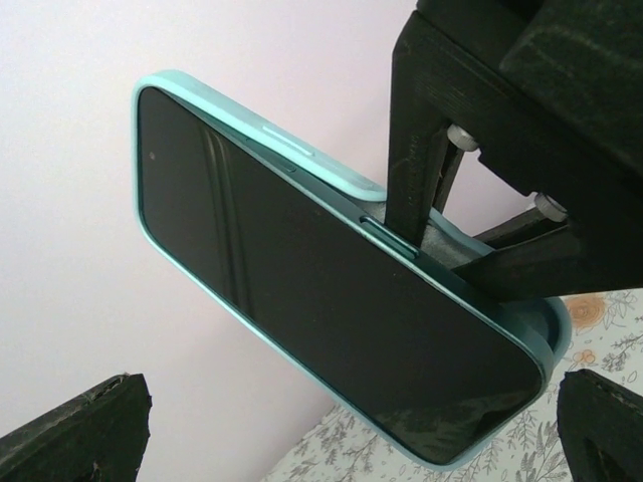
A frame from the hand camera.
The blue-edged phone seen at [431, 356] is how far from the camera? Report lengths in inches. 4.7 inches
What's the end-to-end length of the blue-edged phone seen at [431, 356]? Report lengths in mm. 147 millimeters
